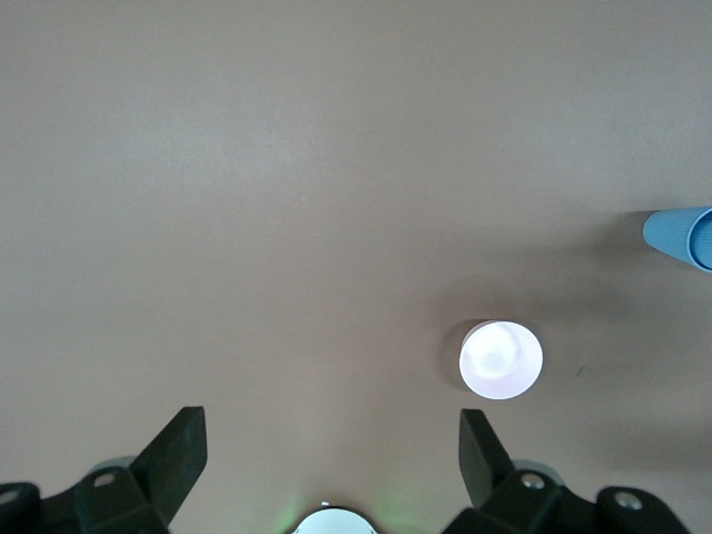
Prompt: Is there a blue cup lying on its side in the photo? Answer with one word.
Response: Yes

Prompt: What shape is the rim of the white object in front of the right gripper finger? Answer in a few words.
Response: Round, like a circle

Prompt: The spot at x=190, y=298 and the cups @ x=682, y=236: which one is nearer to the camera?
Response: The cups @ x=682, y=236

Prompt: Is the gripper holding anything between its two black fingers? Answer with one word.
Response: No

